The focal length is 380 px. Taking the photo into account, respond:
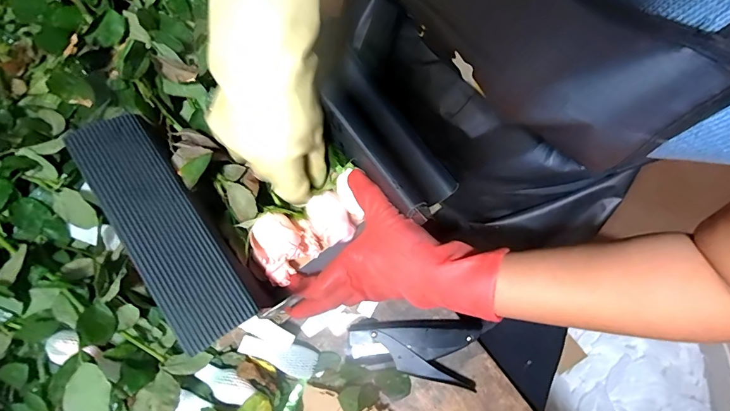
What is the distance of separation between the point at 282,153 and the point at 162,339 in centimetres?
29.2

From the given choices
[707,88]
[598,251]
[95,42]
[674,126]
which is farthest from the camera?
[95,42]

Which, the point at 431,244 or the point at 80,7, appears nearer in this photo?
the point at 431,244

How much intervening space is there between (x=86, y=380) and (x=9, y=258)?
17.6cm

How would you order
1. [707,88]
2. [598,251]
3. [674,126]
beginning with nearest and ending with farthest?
[707,88] → [674,126] → [598,251]

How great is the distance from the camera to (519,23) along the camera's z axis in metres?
0.196

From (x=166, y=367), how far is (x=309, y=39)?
1.186ft

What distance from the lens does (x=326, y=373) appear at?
1.463 feet

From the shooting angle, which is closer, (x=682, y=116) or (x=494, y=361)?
(x=682, y=116)

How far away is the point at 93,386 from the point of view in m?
0.374

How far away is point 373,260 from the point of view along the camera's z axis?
335 millimetres

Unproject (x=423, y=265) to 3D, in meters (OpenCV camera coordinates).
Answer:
(0.048, 0.050, 0.316)

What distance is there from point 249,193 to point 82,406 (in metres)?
0.267

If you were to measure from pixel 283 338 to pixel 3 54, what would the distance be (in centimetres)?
57.4

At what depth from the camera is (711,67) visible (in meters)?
0.162

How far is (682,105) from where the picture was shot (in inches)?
7.13

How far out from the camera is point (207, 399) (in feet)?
1.398

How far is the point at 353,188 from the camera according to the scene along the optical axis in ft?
1.201

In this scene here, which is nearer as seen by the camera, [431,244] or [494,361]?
[431,244]

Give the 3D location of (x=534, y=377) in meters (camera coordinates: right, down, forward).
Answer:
(0.204, 0.207, 0.461)

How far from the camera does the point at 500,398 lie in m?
0.437

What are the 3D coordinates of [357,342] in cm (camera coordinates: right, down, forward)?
(-0.8, 15.6, 43.5)

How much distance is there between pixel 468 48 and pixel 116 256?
1.423 ft
